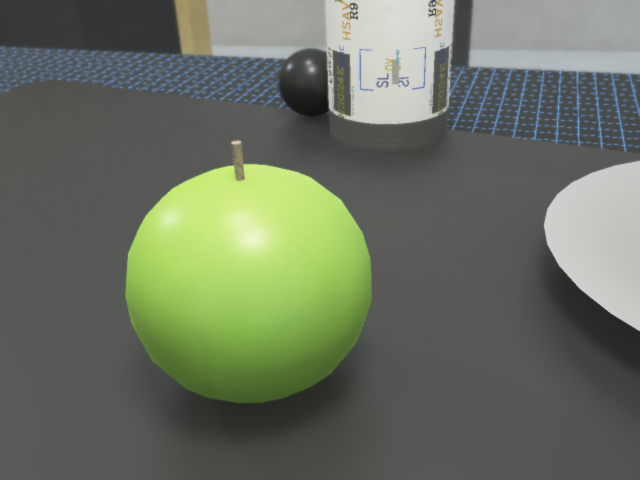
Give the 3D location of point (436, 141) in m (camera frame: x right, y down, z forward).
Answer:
(0.063, -0.053, 0.366)

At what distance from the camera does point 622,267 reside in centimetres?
23.2

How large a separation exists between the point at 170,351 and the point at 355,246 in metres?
0.05

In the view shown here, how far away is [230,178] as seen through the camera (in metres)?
0.18

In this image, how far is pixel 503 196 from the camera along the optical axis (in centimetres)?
30.5

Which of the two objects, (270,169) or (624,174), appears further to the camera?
(624,174)

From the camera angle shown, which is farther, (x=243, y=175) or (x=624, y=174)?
(x=624, y=174)

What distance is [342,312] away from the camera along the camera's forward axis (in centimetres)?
17.0

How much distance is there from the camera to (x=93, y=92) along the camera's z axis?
476mm

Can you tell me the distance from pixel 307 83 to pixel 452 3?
0.09 metres

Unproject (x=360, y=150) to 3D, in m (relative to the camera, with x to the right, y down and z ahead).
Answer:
(0.022, -0.048, 0.360)

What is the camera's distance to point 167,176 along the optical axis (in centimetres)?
34.0

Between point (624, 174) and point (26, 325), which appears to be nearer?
point (26, 325)

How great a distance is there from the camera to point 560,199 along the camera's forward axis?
0.866 feet

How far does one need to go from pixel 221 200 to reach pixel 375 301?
87mm

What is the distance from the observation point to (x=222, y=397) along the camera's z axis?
0.577 ft

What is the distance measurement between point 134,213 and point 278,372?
0.16 meters
